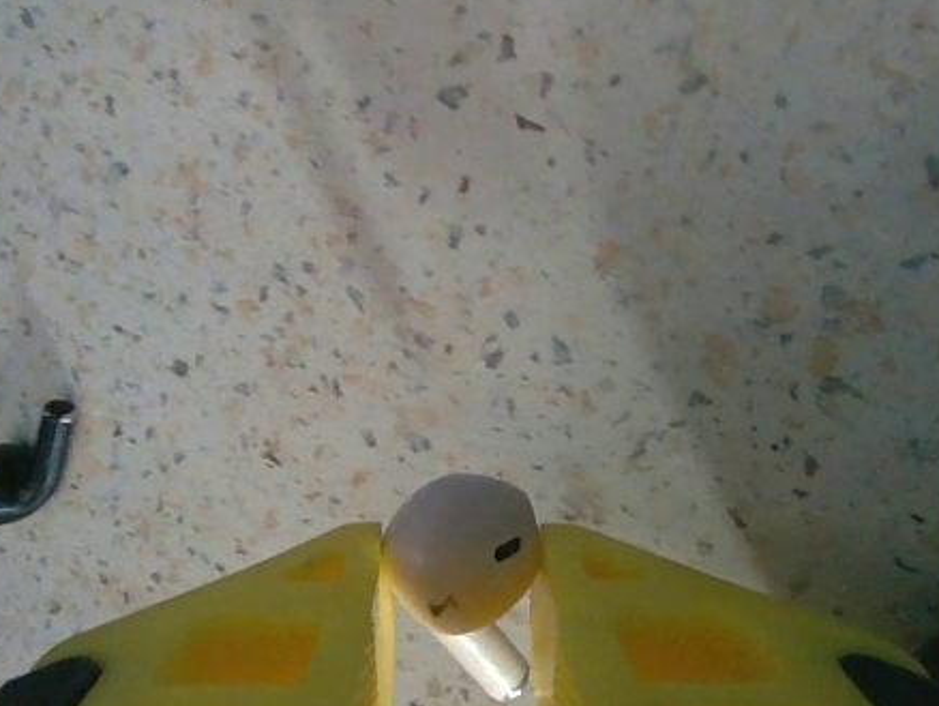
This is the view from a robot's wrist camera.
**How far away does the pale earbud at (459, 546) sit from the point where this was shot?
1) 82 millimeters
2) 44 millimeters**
1) 82 millimeters

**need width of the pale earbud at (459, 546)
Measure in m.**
0.014 meters.

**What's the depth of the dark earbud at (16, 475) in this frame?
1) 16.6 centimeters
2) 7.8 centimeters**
1) 16.6 centimeters

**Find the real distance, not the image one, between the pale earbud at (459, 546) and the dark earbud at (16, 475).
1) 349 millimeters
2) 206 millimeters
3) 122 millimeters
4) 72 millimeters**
3) 122 millimeters

